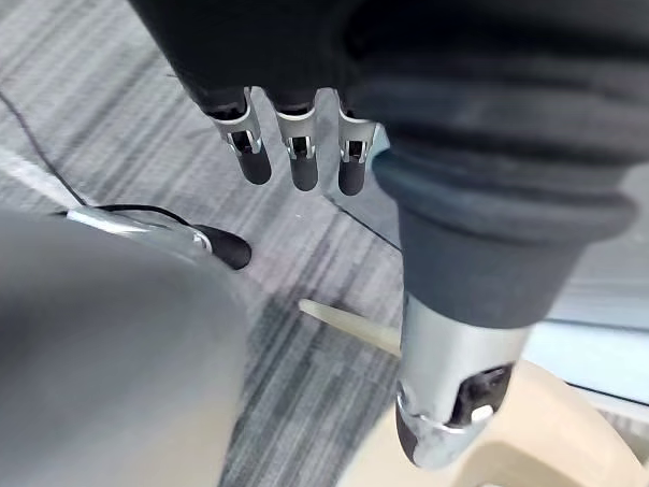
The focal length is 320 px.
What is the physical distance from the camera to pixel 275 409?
1.812 ft

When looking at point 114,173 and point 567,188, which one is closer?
point 567,188

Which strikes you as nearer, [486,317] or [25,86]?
[486,317]

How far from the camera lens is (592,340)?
0.541m

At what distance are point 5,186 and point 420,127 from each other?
641 mm

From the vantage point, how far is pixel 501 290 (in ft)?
0.192

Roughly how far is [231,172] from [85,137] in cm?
21.6

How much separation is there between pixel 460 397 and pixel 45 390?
0.576 feet

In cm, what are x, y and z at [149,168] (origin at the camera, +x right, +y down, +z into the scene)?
(-27.8, -12.0, 53.4)

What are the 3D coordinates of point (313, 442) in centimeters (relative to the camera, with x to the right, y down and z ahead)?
(-1.9, 35.0, 56.7)

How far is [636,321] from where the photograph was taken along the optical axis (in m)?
0.475

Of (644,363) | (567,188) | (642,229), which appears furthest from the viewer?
(644,363)

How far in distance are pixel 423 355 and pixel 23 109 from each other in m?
0.671

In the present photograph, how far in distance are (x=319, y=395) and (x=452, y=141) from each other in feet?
1.978

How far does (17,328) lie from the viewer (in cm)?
14.9

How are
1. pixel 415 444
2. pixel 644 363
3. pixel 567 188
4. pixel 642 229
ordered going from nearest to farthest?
pixel 567 188 < pixel 415 444 < pixel 642 229 < pixel 644 363

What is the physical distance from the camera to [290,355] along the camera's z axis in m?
0.569

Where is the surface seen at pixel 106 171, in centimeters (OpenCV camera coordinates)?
(-33.4, -11.1, 51.8)

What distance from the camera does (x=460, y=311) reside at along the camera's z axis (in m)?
0.064

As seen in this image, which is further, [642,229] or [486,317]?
[642,229]

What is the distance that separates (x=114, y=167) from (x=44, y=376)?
0.457 metres

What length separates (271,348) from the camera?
560 millimetres

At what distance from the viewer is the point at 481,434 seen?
201 mm
